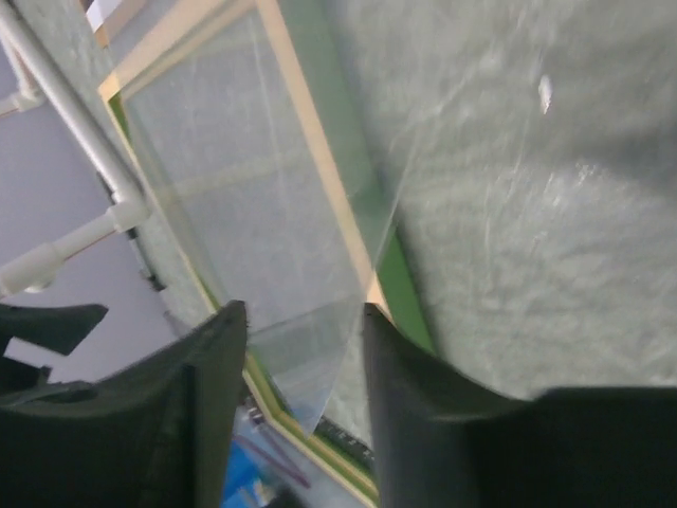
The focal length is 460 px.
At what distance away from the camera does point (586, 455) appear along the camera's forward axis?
0.031 meters

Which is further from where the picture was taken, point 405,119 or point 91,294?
point 91,294

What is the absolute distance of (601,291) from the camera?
0.160 metres

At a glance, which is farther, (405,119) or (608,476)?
(405,119)

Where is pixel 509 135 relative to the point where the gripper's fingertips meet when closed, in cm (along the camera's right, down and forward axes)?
(6.9, -5.8, 0.7)

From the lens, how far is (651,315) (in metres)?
0.151

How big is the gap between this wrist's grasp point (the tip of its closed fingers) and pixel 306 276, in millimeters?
187

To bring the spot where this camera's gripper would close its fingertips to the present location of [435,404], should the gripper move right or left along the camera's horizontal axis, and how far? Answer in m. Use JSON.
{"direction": "right", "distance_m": 0.026}

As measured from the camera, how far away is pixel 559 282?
0.171 metres

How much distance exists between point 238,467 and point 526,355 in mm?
1038

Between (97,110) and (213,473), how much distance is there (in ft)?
1.859

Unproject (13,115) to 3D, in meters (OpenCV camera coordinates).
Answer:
(-0.560, -0.237, 0.758)

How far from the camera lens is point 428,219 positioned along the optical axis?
20.7cm

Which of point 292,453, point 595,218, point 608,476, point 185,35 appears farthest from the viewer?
point 292,453

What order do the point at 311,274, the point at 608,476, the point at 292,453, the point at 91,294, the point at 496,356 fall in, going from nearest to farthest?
the point at 608,476
the point at 496,356
the point at 311,274
the point at 292,453
the point at 91,294

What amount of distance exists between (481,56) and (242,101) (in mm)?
167

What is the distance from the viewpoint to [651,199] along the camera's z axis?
133mm

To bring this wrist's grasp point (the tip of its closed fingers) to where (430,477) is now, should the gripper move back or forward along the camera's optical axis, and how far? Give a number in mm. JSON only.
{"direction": "back", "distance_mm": 93}

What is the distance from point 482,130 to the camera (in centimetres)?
16.3

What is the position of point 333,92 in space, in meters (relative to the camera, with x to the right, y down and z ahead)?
(-0.002, -0.070, 0.200)

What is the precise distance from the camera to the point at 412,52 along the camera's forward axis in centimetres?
16.8

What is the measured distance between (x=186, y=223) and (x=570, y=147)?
16.52 inches

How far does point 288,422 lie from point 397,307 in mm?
381

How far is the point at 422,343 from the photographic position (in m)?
0.248

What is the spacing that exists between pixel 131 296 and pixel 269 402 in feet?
1.519

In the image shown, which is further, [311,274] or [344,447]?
[344,447]

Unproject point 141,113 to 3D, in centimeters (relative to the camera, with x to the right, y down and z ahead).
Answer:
(-18.8, -13.3, 42.7)
